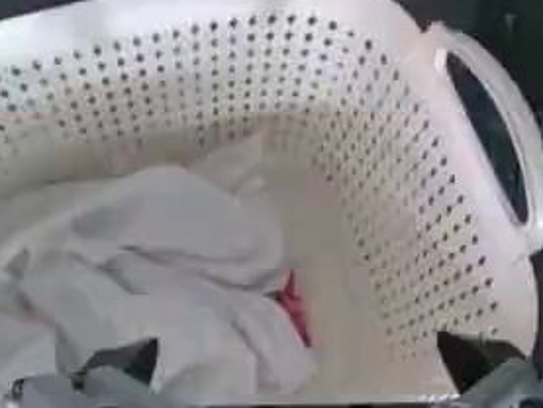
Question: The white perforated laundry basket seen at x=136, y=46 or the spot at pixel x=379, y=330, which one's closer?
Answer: white perforated laundry basket seen at x=136, y=46

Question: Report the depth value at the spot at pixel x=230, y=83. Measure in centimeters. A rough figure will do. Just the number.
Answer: 46

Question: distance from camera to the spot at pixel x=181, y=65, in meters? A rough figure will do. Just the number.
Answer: 0.43

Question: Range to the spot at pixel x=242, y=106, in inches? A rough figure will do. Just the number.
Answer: 19

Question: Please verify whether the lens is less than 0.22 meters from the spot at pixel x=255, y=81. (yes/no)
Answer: no

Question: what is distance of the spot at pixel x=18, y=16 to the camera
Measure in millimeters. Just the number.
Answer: 356

